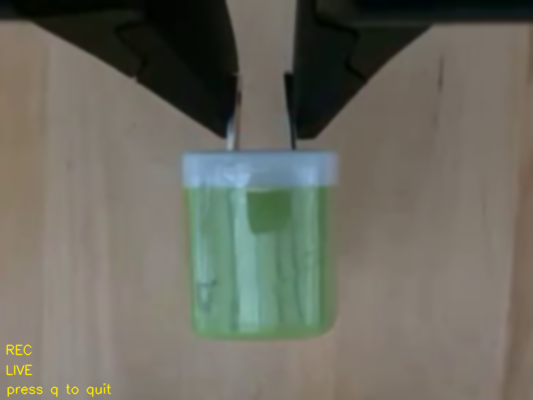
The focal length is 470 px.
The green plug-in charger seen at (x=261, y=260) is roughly 23 millimetres across.
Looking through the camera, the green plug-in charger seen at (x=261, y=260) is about 73 millimetres away.
